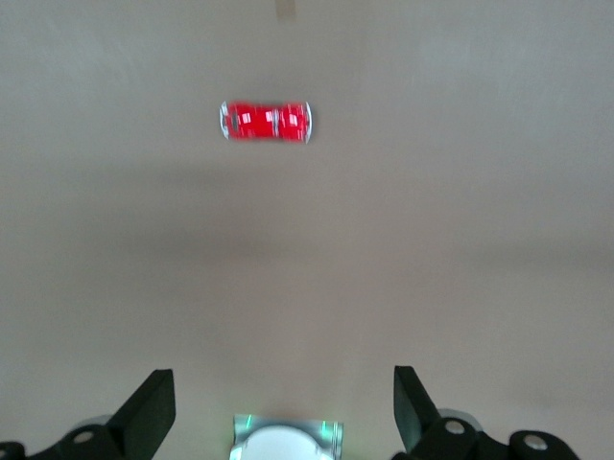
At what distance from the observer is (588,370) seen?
57.8 cm

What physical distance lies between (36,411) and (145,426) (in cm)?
77.6

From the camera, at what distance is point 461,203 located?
502 mm

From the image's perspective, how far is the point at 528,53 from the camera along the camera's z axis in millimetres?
435

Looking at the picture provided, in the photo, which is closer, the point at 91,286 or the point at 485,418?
the point at 91,286

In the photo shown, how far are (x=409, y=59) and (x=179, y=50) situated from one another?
0.284 metres

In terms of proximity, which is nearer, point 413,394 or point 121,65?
point 413,394

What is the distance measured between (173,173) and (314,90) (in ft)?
0.735

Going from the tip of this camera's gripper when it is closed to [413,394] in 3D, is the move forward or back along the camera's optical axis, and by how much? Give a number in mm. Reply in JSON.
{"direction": "back", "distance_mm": 39}

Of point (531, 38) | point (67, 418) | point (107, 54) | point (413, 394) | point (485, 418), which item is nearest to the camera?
point (413, 394)

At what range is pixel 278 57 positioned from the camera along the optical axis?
1.502 ft

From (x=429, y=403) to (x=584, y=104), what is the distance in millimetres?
493

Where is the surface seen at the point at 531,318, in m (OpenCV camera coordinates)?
(0.333, 0.127, 0.554)

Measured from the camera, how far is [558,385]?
0.593 metres

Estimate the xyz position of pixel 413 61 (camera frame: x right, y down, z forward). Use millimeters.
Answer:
(126, -209, 448)

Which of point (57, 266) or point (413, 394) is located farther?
point (57, 266)

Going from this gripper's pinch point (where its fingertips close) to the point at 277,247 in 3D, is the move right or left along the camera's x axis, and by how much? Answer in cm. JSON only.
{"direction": "left", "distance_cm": 3.7}

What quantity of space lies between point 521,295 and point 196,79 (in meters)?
0.544

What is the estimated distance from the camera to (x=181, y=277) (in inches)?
22.49

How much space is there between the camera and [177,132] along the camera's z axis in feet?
1.630

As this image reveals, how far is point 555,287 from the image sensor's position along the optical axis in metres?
0.533

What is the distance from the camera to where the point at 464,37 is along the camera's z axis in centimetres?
43.5

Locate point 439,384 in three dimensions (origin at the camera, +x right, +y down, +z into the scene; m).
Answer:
(0.214, 0.248, 0.609)

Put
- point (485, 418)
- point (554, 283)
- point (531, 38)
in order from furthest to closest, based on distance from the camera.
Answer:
1. point (485, 418)
2. point (554, 283)
3. point (531, 38)

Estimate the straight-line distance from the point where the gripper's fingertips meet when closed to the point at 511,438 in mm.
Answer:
91

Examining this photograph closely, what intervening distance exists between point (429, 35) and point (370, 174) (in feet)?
0.583

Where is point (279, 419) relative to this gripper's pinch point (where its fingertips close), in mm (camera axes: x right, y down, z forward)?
(-44, 268, 496)
